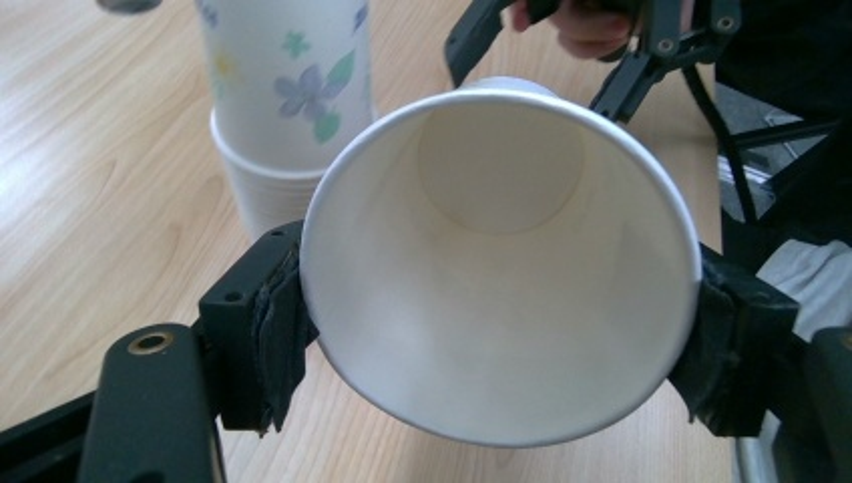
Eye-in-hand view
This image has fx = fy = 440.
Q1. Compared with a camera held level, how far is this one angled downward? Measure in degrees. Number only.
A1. 58

